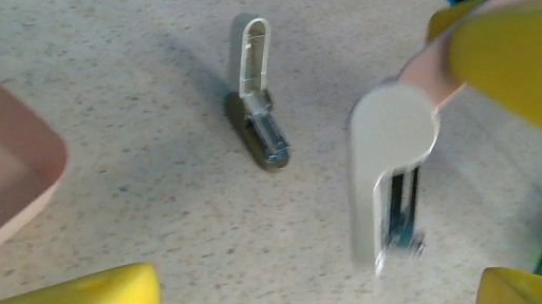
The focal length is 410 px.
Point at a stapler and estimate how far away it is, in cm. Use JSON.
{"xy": [249, 103], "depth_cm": 29.4}
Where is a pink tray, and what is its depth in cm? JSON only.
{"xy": [19, 153], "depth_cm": 21.8}
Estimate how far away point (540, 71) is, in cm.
9.8
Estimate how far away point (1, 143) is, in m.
0.217
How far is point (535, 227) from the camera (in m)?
0.447
